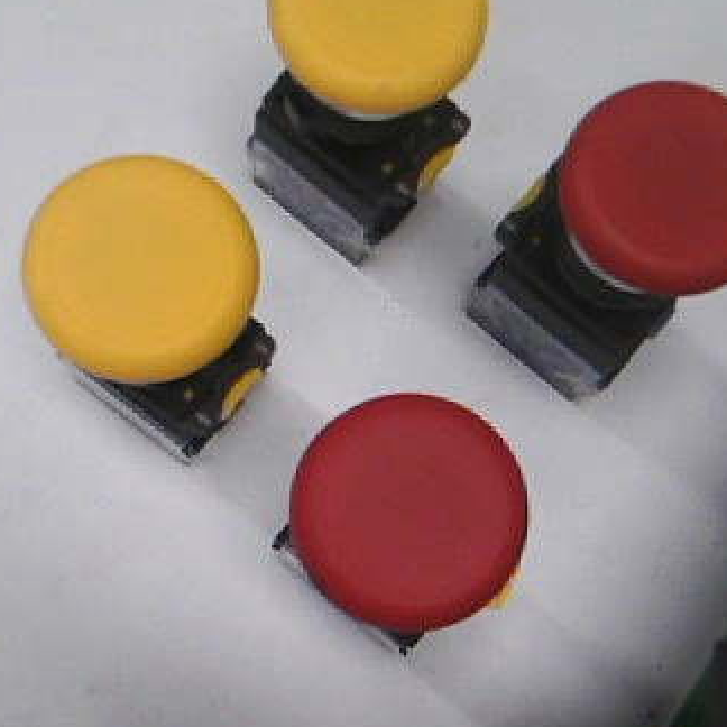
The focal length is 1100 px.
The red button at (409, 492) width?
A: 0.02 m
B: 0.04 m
B
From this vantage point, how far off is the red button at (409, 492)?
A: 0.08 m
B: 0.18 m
B
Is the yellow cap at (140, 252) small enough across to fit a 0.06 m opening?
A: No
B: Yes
B
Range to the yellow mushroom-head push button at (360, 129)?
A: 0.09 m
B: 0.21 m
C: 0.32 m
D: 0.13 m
B
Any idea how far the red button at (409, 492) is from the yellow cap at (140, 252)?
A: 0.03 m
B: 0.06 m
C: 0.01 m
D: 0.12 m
B
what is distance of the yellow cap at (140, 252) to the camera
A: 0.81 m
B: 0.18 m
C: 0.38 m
B
